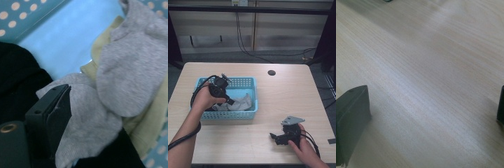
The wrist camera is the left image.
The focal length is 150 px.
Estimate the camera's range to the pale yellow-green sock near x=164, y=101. Approx. 5.9 inches
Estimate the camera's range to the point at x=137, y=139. Approx. 6.0 inches
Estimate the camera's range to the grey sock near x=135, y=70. Approx. 6.2 inches
